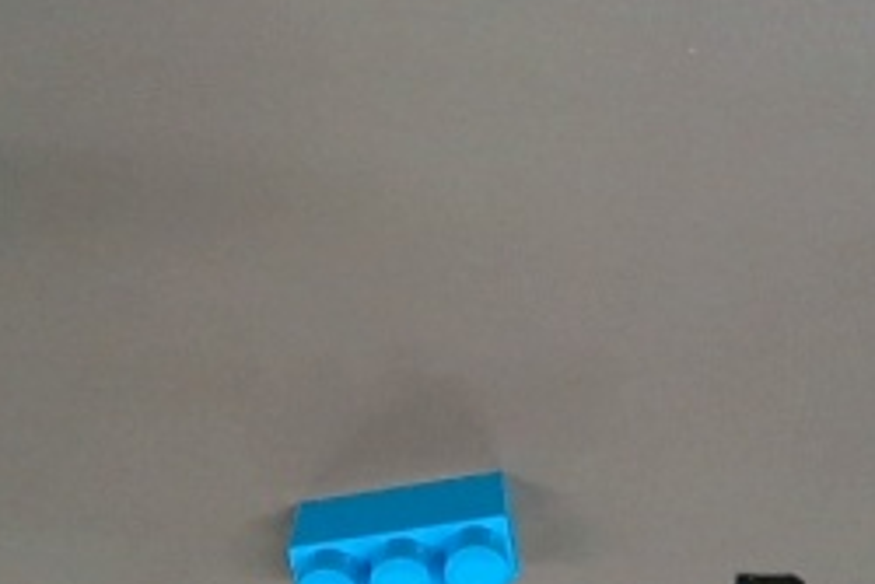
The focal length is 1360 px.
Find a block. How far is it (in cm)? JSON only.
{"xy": [393, 547], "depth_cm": 58.5}
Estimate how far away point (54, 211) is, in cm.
58.4
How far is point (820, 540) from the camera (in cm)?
62.0
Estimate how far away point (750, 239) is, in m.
0.58
